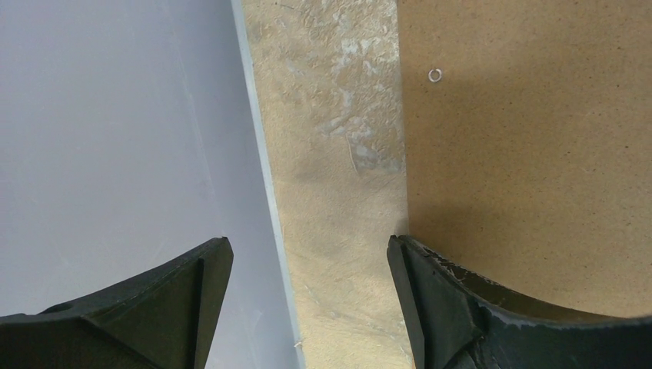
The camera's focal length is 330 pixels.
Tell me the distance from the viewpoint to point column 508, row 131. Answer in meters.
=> It's 0.110 m away.
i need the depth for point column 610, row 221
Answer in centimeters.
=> The depth is 10.6 cm.
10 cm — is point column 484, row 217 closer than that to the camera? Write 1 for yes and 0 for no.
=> 0
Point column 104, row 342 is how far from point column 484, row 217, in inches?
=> It's about 4.7 in.
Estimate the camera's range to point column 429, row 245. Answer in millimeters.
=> Maybe 142 mm.
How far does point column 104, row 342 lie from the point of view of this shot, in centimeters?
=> The depth is 6.6 cm.
